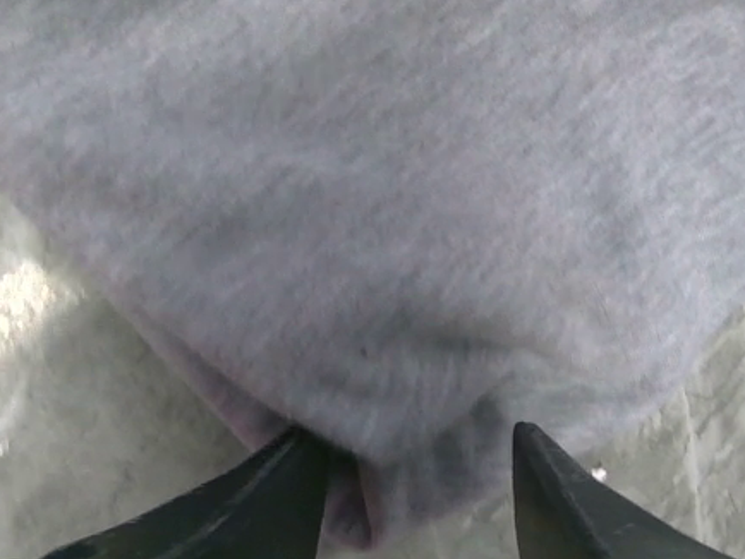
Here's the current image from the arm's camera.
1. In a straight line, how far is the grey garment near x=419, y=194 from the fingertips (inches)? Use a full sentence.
From the fingertips, the distance to the grey garment near x=419, y=194 comes to 2.1 in.
